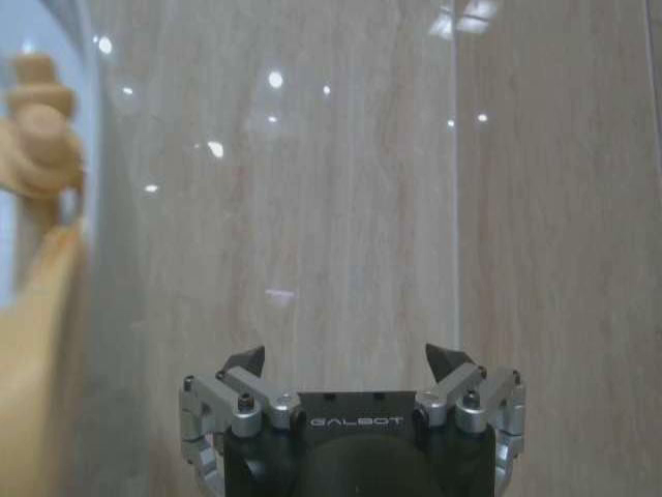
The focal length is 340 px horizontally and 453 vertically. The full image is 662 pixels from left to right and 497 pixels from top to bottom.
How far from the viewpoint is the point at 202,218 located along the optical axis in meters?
0.382

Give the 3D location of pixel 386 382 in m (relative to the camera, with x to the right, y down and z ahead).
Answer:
(0.061, 0.112, 0.388)

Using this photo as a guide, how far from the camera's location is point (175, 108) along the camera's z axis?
15.75 inches

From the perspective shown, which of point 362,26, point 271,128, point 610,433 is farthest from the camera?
point 362,26

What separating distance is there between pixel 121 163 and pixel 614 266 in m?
0.473

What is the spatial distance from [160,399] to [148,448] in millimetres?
37

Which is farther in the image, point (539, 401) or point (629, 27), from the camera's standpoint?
point (539, 401)

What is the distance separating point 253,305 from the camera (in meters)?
0.376

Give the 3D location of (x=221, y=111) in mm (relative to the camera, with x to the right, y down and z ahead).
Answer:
(-138, -132, 410)

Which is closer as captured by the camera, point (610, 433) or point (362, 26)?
point (610, 433)

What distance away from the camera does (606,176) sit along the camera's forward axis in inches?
9.94

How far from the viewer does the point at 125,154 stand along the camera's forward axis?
379 mm

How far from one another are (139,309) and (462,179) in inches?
16.08

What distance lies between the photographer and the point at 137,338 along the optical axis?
1.143ft

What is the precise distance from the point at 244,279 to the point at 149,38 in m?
0.257

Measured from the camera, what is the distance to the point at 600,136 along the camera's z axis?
25.9 centimetres

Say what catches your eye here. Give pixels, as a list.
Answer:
- strap (37, 134)

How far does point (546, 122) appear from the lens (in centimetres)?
31.3
